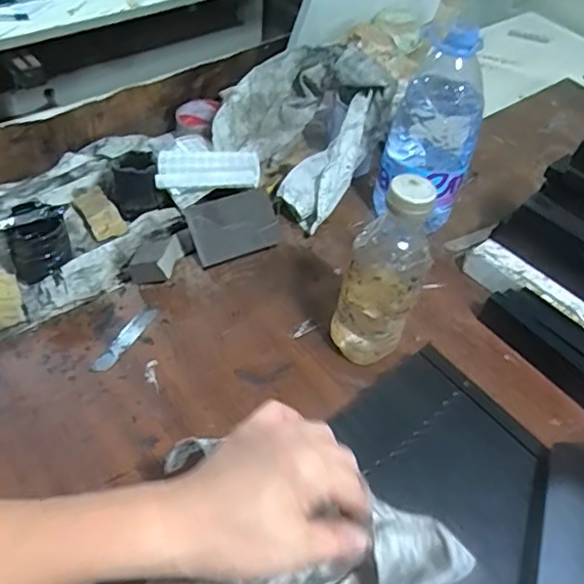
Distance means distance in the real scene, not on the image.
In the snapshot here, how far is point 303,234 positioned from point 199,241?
0.141 metres

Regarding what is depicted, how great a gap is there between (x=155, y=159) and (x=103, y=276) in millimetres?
157

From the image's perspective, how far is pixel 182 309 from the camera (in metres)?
0.637

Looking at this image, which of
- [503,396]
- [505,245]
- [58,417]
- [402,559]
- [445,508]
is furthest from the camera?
[505,245]

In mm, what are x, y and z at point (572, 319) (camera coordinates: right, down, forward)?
(304, 30, 631)

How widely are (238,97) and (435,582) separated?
60.9 centimetres

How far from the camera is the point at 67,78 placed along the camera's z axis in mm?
1484

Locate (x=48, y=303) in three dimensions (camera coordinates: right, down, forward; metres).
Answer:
(-0.267, 0.012, 0.639)

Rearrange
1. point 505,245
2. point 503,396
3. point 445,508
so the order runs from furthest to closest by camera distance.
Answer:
point 505,245 → point 503,396 → point 445,508

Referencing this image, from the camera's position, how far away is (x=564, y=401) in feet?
1.986

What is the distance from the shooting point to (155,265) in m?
0.645

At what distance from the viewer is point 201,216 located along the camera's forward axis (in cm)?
65.4

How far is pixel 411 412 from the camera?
0.531 metres

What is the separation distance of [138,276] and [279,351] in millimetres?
185

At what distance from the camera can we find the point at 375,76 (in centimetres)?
71.2

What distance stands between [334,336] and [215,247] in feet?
0.571

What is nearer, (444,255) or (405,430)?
(405,430)

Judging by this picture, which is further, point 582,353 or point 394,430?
point 582,353

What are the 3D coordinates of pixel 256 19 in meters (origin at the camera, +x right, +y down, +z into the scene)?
(-0.106, -0.809, 1.727)

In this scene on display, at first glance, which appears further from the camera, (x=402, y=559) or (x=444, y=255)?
(x=444, y=255)

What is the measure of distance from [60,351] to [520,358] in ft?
1.594

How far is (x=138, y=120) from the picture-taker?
0.806 metres

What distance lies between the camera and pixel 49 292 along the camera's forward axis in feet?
2.100
